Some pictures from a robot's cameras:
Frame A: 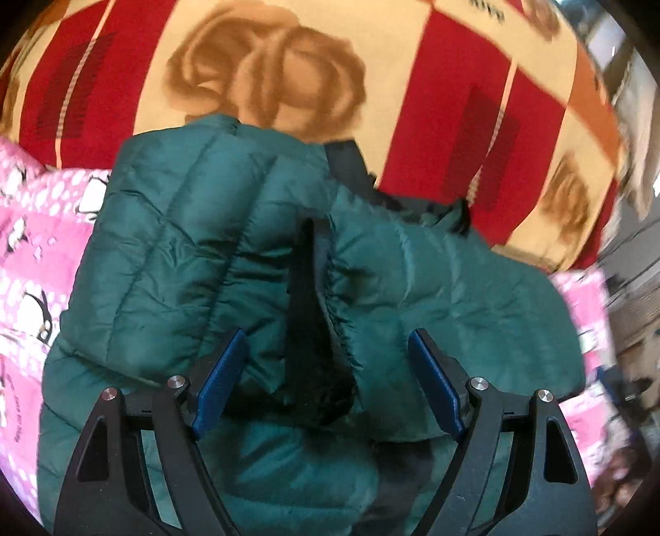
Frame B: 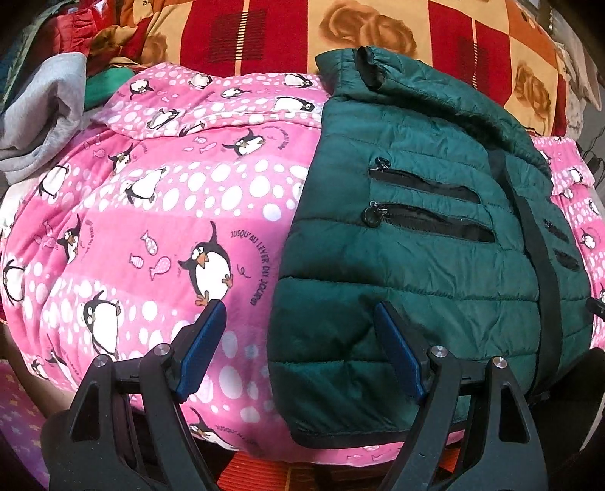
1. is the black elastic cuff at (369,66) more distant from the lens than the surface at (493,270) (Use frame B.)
yes
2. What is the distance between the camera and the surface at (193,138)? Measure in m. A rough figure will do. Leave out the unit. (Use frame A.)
0.14
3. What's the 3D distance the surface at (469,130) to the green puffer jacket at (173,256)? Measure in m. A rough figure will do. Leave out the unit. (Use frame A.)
0.30
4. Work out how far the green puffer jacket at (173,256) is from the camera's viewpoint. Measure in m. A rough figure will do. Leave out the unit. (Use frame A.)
0.12
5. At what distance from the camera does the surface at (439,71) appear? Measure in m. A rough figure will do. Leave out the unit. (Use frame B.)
0.25
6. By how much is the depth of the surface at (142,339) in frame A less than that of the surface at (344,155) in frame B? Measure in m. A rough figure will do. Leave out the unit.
0.08
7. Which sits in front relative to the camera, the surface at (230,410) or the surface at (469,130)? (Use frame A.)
surface at (230,410)
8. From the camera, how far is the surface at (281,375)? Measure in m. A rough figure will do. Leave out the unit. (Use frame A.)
0.11
